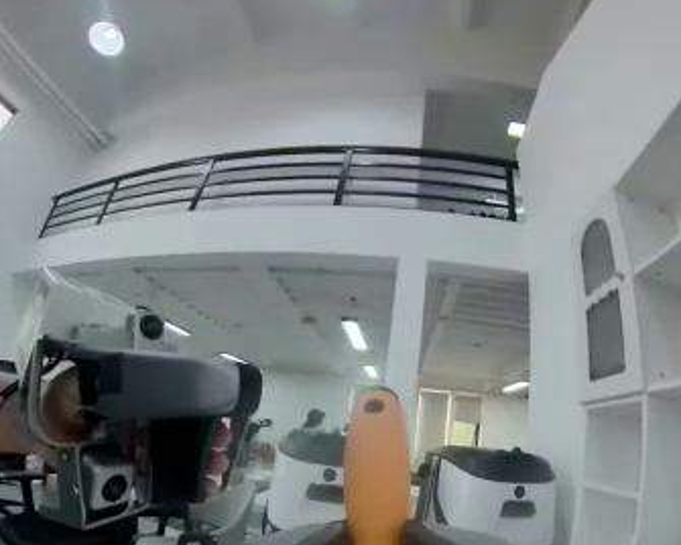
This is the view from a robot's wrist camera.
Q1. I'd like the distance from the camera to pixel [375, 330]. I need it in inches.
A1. around 162.9 inches

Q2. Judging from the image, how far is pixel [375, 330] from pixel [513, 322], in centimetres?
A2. around 182.0 centimetres

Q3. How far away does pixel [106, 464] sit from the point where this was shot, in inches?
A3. around 5.5 inches

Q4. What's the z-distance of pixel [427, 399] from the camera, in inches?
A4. around 218.0 inches

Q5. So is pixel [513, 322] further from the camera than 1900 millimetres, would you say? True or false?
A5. true

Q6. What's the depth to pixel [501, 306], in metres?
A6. around 2.860 metres

